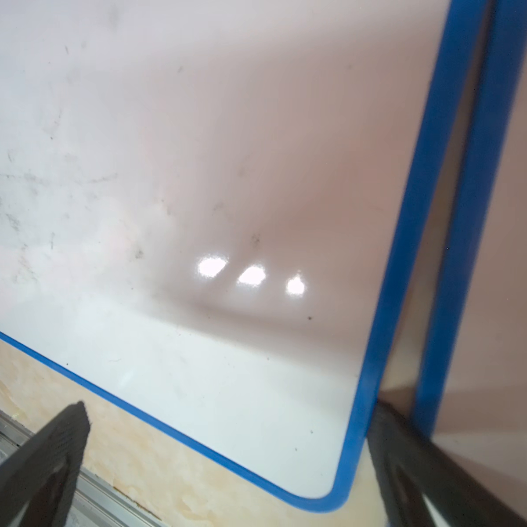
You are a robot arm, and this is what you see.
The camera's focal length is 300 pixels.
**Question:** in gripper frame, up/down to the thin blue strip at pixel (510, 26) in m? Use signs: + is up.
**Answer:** 0.099

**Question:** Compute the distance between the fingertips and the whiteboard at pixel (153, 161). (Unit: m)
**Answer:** 0.083

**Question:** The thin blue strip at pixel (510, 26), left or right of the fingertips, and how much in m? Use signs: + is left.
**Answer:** -0.052

